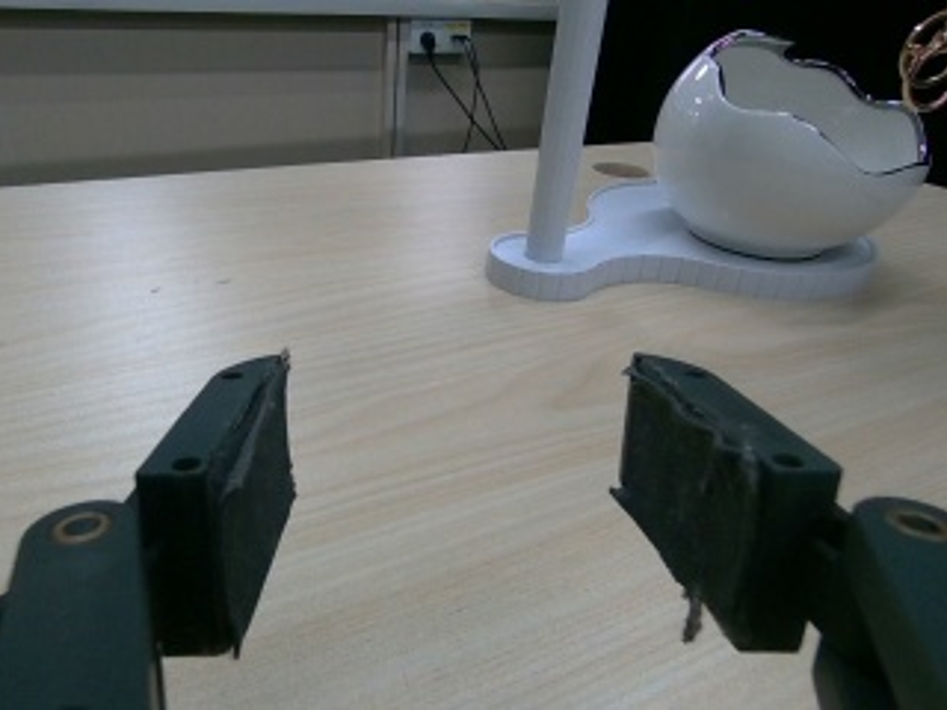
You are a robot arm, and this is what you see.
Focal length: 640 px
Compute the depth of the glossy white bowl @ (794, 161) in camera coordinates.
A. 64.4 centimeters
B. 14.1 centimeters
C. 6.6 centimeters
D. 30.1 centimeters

D

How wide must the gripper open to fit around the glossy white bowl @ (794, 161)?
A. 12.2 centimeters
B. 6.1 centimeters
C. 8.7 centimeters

A

